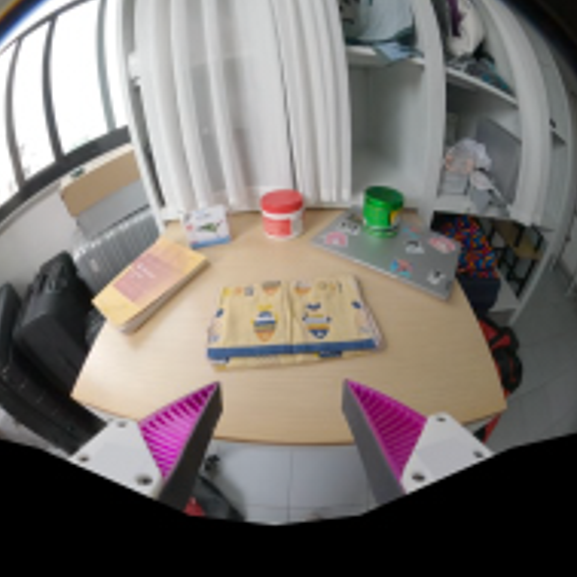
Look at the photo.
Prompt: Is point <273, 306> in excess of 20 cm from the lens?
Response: yes

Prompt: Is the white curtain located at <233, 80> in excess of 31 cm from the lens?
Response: yes

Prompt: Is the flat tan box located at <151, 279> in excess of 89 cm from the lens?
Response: no

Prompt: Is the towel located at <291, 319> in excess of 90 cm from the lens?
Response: no

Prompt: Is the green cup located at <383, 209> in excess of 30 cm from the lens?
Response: yes

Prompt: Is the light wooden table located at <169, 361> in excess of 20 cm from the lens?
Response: yes

